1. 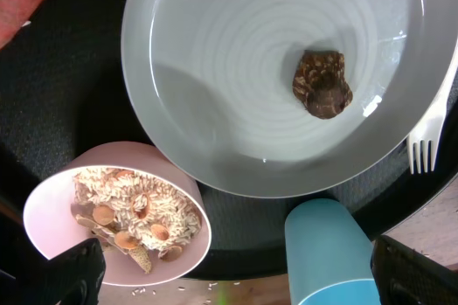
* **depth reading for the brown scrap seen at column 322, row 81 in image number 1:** 16.0 cm
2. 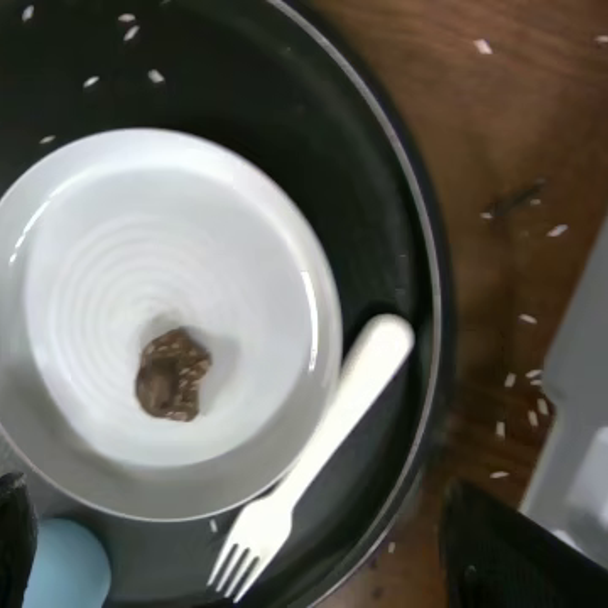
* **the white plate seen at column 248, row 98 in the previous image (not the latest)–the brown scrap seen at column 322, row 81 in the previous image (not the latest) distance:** 4.8 cm
